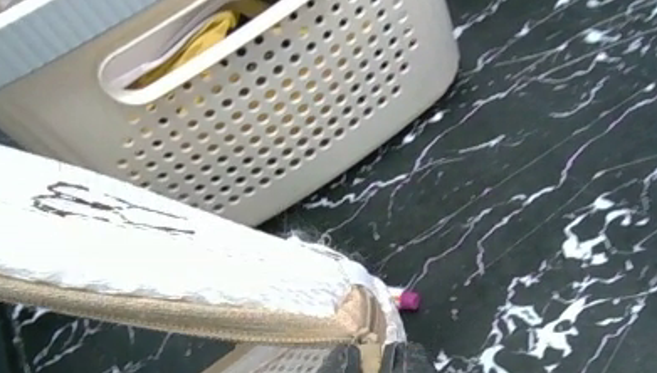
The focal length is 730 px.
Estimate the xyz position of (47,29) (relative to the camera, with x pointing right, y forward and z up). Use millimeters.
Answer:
(-110, 314, 61)

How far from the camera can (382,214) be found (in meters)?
0.431

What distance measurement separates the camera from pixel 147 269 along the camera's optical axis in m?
0.149

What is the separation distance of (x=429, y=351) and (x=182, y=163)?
163 millimetres

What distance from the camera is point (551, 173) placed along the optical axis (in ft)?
1.313

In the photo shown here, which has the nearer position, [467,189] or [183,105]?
[183,105]

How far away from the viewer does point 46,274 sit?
0.137 m

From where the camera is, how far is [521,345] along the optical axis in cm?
34.7

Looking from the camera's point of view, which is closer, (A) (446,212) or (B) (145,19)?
(B) (145,19)

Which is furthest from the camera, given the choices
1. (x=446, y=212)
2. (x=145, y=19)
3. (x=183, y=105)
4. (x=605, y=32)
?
(x=605, y=32)

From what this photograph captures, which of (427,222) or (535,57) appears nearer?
(427,222)

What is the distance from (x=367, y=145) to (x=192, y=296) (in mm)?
310

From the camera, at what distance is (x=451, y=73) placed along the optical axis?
0.452 m

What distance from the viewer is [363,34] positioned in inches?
15.48

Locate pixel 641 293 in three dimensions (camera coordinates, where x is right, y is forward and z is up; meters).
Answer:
(0.153, 0.339, -0.052)

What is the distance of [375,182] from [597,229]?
0.455 feet

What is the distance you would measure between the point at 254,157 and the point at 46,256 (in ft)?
0.894

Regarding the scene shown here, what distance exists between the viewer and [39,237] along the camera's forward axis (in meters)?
0.148

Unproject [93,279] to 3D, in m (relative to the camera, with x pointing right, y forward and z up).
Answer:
(-0.043, 0.139, -0.018)

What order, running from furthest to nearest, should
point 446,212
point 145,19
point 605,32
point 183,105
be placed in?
point 605,32, point 446,212, point 183,105, point 145,19

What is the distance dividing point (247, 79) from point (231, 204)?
0.086 metres

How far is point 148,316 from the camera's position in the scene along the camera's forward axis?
144 millimetres

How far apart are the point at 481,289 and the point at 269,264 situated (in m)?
0.230
